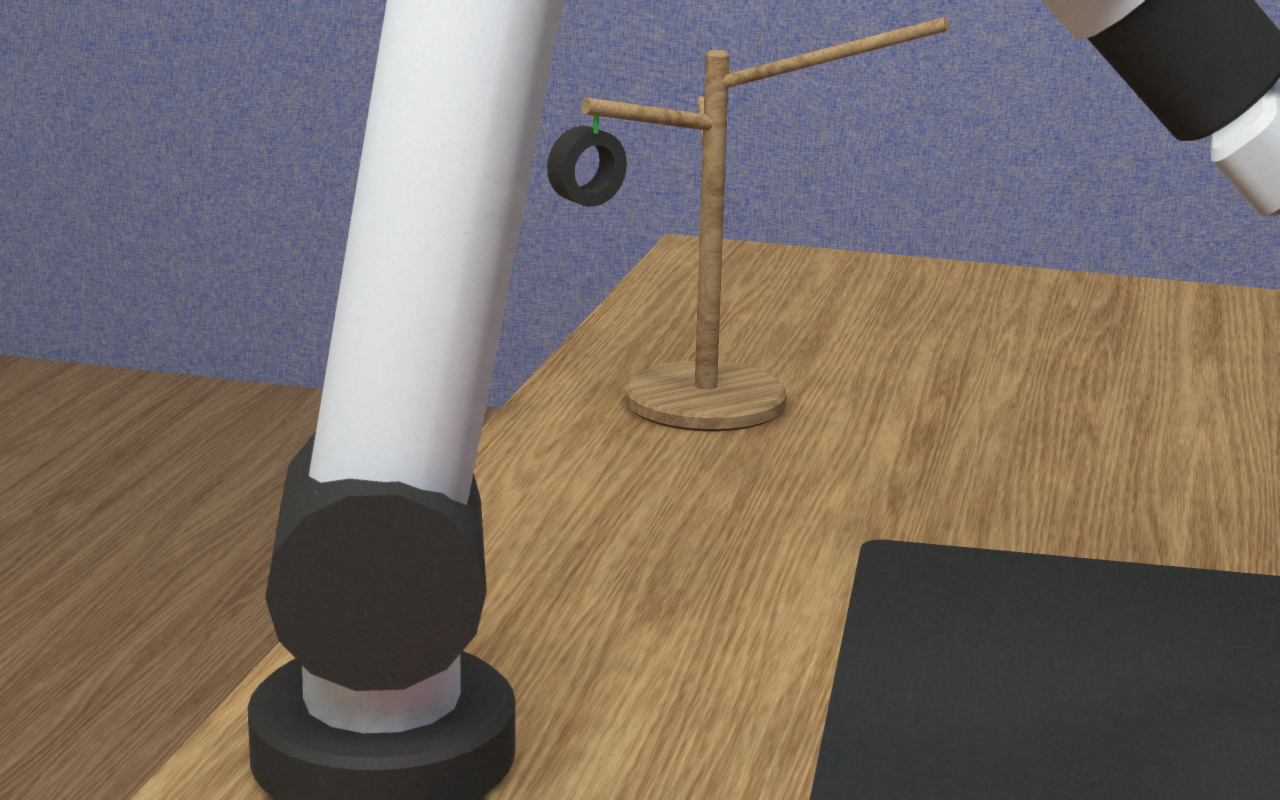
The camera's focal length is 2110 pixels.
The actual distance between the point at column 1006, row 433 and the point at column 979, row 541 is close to 0.19 metres.
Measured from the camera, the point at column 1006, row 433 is 1.46 metres away.
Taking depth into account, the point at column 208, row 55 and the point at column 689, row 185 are 0.97 metres apart.
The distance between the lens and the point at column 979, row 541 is 1.28 metres.
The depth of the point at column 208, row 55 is 4.06 metres.
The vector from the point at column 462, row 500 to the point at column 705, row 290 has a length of 0.53 metres.
